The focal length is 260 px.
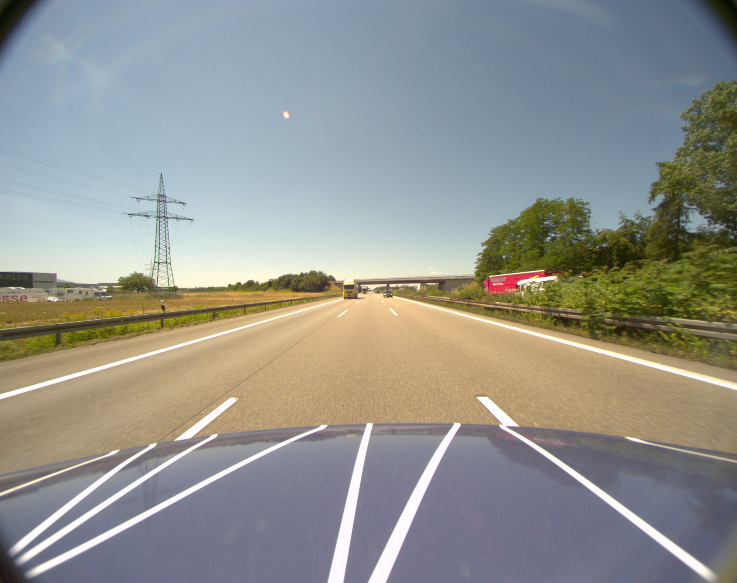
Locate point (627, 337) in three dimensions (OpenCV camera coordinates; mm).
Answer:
(7001, 1172, 7030)

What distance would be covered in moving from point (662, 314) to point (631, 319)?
2.26 feet

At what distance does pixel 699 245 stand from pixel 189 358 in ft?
220

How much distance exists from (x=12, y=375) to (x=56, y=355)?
86.4 inches

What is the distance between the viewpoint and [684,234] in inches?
1408

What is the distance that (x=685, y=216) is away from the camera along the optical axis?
3661 centimetres

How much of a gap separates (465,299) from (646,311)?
12103mm

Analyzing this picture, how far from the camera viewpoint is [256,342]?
8.79 metres

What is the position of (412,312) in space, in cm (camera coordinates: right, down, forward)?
(297, 127, 1794)

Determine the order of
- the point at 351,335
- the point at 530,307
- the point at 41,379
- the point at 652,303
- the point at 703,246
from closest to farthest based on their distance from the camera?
the point at 41,379, the point at 652,303, the point at 351,335, the point at 530,307, the point at 703,246

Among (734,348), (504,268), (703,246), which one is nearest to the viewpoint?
(734,348)

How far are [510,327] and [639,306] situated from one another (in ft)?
14.5

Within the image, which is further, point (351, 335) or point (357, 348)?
point (351, 335)

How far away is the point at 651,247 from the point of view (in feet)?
124

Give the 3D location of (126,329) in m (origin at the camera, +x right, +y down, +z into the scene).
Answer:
(-11.44, 1.64, 12.16)

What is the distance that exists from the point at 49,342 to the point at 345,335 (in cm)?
1053

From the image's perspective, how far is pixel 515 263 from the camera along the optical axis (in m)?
56.8

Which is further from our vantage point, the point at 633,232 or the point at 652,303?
the point at 633,232

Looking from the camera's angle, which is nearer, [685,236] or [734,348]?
[734,348]

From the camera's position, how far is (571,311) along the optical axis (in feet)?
28.5

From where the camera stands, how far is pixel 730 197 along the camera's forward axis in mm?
31716

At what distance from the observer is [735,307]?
4737 millimetres

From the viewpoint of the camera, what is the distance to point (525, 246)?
178 ft
